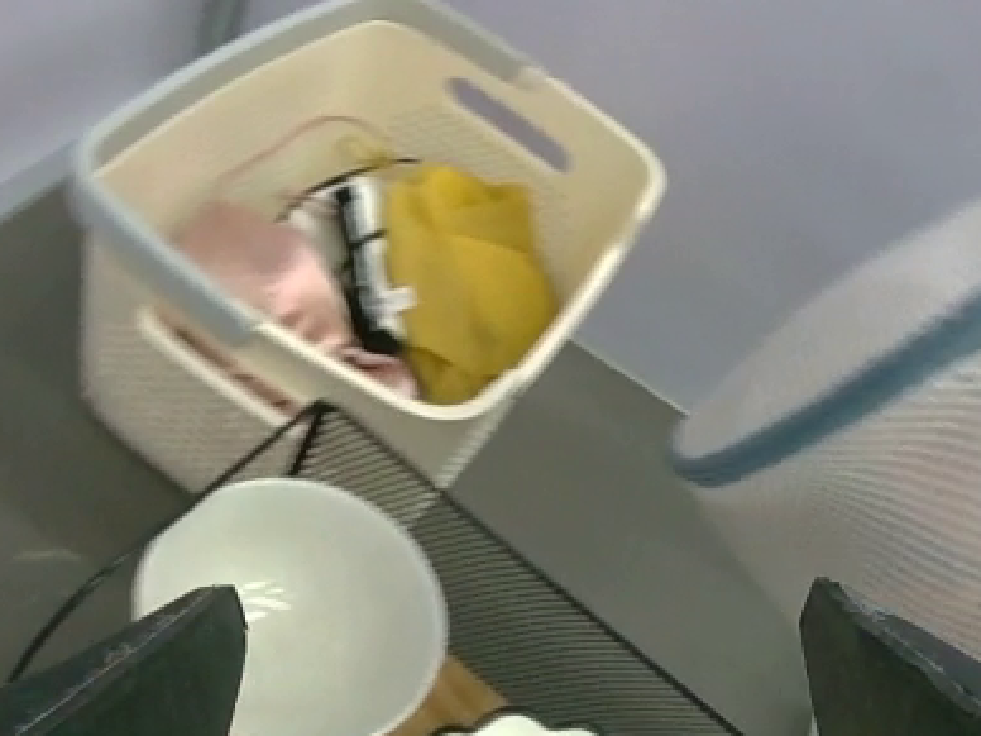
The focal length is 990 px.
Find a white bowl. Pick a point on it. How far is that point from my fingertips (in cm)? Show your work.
Where the fingertips would meet: at (517, 609), depth ≈ 14.9 cm
White bowl: at (337, 588), depth ≈ 41.3 cm
Forward = object depth - fingertip depth = 41.3 - 14.9 = 26.4 cm
Right of the fingertips ≈ -7.3 cm
Down from the fingertips ≈ 2.5 cm
Distance = sqrt(forward^2 + right^2 + down^2) = sqrt(26.4^2 + (-7.3)^2 + 2.5^2) = 27.5 cm
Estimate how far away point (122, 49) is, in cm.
78.7
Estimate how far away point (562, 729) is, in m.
0.411
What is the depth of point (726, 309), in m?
0.872
